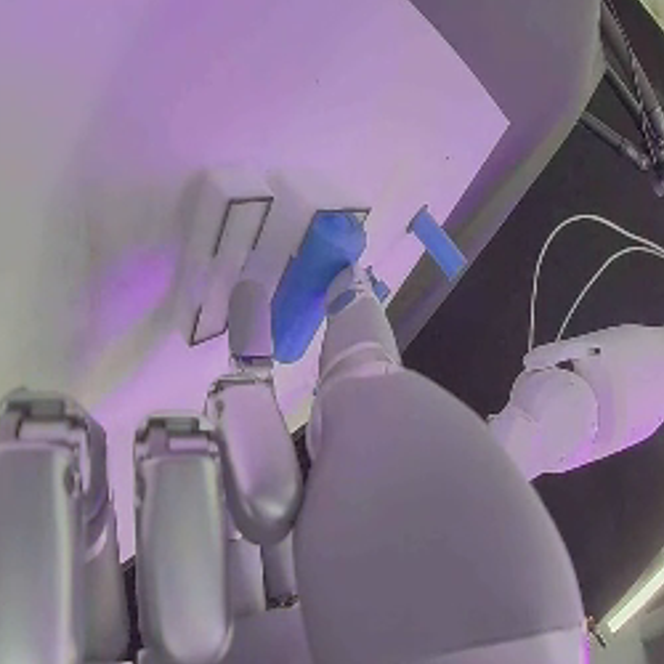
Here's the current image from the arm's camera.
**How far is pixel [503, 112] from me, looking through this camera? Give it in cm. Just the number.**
25.0

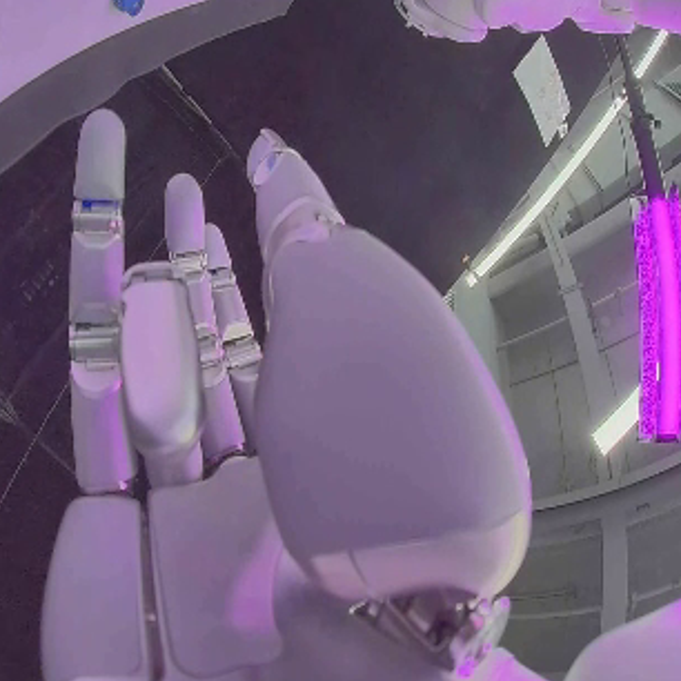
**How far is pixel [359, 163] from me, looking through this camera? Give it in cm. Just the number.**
94.3

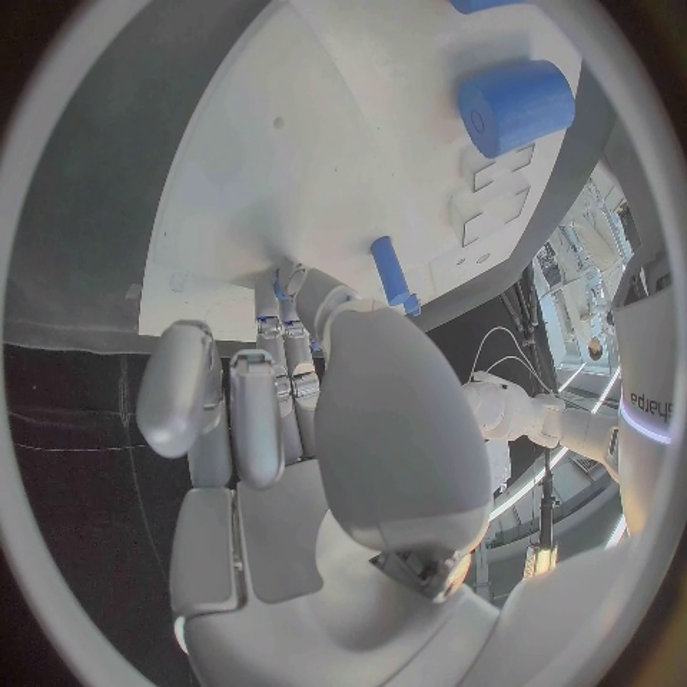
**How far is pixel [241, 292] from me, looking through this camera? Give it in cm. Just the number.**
15.2

